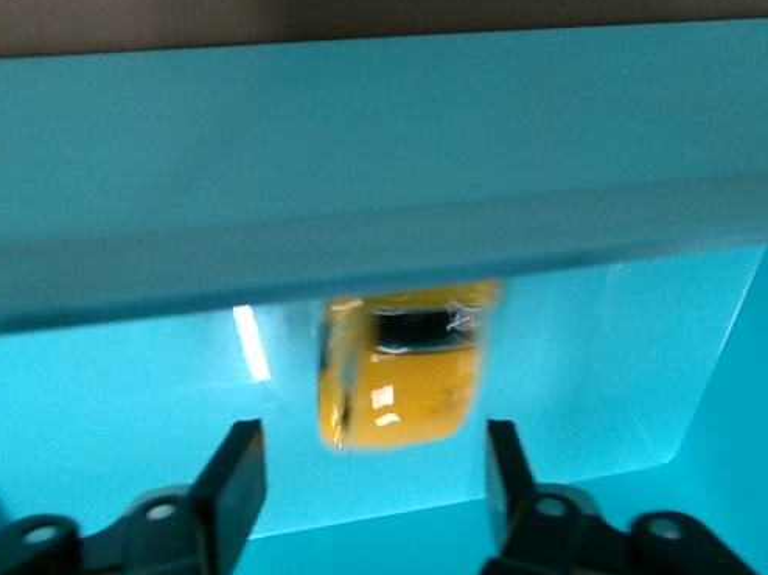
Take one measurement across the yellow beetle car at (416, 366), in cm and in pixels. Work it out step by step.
Actual size ~ 4.9 cm
Opposite edges: (319, 379), (481, 358)
Size in the image = sqrt((481 - 319)**2 + (379 - 358)**2) = 163 px
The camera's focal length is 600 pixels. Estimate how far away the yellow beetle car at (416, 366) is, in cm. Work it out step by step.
Depth = focal length * actual size / size in the image = 600 * 4.9 / 163 = 18.0 cm
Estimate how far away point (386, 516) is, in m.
0.280
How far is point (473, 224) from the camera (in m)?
0.077
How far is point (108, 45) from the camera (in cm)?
14.4
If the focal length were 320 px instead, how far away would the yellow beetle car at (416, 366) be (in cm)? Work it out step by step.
Depth = focal length * actual size / size in the image = 320 * 4.9 / 163 = 9.6 cm
